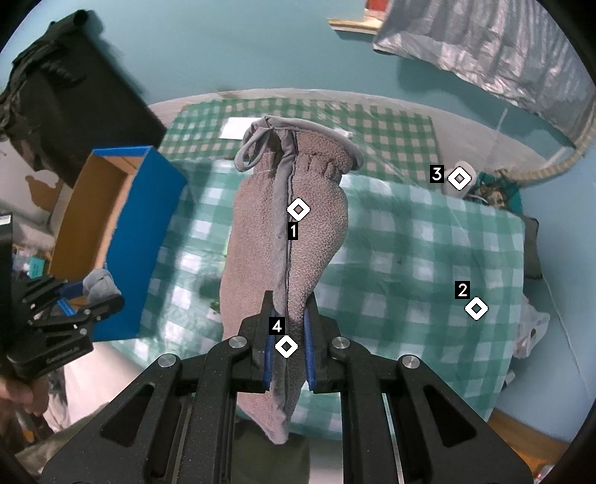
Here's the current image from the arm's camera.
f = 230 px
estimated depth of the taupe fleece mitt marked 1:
113 mm
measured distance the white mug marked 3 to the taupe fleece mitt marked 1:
988 mm
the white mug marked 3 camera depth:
744 mm
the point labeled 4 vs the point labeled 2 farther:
the point labeled 2
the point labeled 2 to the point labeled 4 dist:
323 mm
